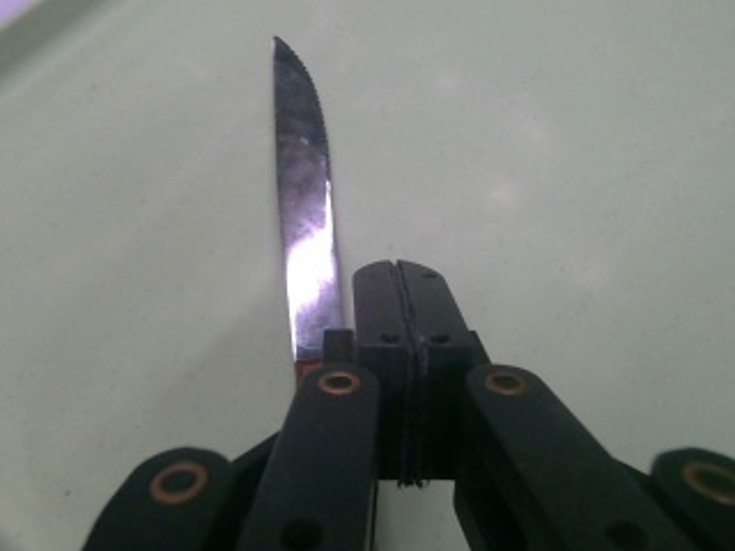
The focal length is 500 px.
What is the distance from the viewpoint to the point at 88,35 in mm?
155

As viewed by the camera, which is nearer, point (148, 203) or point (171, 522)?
point (171, 522)

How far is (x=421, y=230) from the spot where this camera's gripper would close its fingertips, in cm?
3.7

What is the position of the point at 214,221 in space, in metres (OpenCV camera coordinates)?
(-0.043, -0.015, 0.137)

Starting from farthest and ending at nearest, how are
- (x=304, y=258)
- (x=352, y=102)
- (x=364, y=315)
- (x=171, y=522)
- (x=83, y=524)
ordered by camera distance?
(x=352, y=102)
(x=304, y=258)
(x=83, y=524)
(x=364, y=315)
(x=171, y=522)

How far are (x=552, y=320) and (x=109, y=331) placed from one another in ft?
0.380

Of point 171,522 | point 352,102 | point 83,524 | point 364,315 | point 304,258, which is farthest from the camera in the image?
point 352,102

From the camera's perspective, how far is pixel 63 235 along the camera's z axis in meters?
0.131

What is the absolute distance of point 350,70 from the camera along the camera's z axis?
6.34 inches

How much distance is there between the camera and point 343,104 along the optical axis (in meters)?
0.156

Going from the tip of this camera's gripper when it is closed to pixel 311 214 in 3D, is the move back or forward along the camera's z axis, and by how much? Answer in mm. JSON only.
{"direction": "forward", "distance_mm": 26}

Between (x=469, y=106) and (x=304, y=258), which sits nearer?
(x=304, y=258)

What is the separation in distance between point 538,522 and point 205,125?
5.39 inches

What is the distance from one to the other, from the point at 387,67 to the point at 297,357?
9.9 centimetres

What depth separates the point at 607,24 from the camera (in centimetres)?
17.9

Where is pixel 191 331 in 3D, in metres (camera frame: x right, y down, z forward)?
(-0.045, 0.014, 0.125)

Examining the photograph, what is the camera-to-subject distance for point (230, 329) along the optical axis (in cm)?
12.6

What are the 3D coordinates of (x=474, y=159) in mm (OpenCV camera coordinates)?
(32, -35, 153)

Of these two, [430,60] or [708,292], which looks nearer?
[708,292]

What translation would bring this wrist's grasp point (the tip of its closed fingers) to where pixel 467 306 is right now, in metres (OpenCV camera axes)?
(0.023, 0.001, 0.021)

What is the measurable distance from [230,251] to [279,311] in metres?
0.022

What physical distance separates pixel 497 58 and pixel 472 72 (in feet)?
0.037

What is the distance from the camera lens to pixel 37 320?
0.401ft

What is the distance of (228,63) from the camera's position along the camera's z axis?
157 mm

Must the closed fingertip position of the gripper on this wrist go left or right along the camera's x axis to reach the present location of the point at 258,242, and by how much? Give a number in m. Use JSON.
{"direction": "left", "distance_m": 0.034}

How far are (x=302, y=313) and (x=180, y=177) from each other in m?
0.055

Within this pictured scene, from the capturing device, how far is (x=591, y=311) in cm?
13.8
